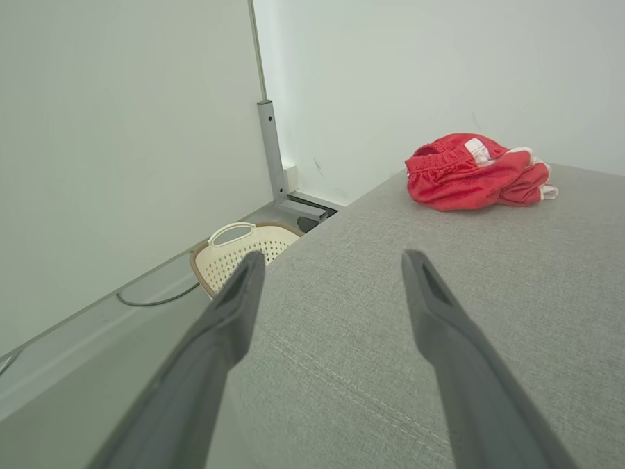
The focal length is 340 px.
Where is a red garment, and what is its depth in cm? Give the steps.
Position in the image: (476, 172)
Edge pixels: (408, 176), (547, 165)
Apparent size = √((547 − 408)² + (176 − 165)²) = 139 px
Actual size ≈ 14.9 cm
Depth = focal length × actual size / apparent size = 340 × 14.9 / 139 = 36.4 cm
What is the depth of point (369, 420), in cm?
23.8
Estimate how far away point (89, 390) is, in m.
0.65
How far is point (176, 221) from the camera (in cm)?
81.3
